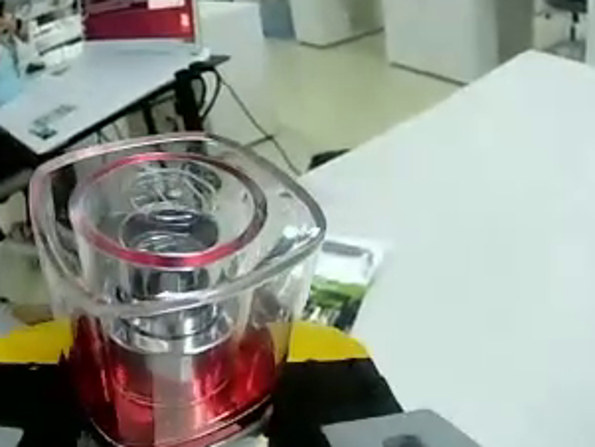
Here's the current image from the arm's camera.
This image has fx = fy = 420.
* **lens-to-pixel x=491, y=111 distance:** 675 millimetres
* **lens-to-pixel x=507, y=313 distance:** 360 millimetres
* **lens-to-pixel x=412, y=131 distance:** 652 millimetres
* **lens-to-pixel x=145, y=80 distance:** 456 millimetres
